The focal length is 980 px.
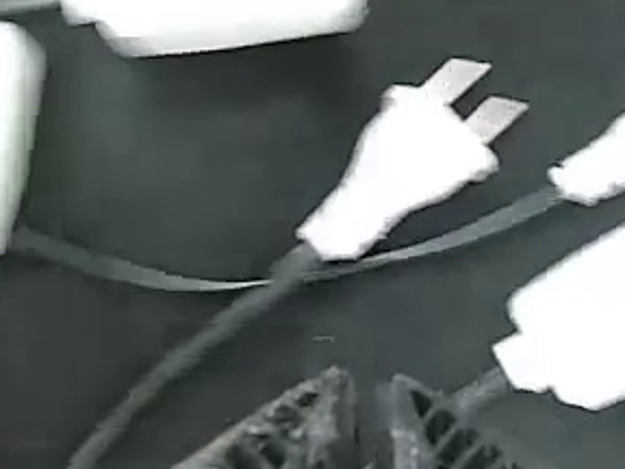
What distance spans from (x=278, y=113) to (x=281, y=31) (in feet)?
0.07

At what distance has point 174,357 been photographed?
225 millimetres

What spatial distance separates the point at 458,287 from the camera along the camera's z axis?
0.22m

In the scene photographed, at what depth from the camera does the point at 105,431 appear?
0.23 m

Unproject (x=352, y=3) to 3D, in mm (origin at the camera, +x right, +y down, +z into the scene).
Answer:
(9, -50, 215)

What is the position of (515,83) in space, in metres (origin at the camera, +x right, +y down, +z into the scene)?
(0.047, -0.035, 0.225)

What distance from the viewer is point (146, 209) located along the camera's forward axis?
8.97 inches

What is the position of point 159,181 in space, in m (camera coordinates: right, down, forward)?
(-0.034, -0.012, 0.228)

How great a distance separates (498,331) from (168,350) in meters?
0.07

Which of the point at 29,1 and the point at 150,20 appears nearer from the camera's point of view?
the point at 150,20

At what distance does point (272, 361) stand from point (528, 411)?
0.194 ft

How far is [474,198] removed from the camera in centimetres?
22.3

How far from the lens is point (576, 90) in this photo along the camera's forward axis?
0.22m

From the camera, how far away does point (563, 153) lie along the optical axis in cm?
22.3

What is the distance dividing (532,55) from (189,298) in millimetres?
96

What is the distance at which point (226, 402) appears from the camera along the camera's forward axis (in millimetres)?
223

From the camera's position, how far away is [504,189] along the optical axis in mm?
223

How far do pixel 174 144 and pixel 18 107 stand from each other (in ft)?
0.11

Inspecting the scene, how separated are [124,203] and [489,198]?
0.08 metres
